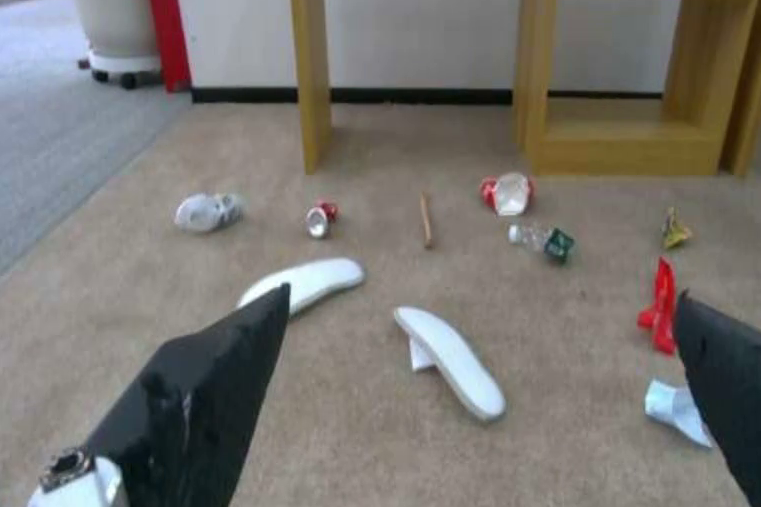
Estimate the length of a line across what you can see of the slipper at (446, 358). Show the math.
Real size ≈ 22.3 cm
Edges: (396, 320), (505, 403)
Size in the image = sqrt((505 - 396)^2 + (403 - 320)^2) = 137 px
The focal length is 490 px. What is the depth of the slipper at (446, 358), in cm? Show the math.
Distance from the camera = focal length * real size / size in the image = 490 * 22.3 / 137 = 79.8 cm
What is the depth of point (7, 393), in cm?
76.0
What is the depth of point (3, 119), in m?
1.706
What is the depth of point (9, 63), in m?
2.318
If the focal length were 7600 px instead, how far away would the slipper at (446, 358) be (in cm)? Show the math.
Distance from the camera = focal length * real size / size in the image = 7600 * 22.3 / 137 = 1237.1 cm
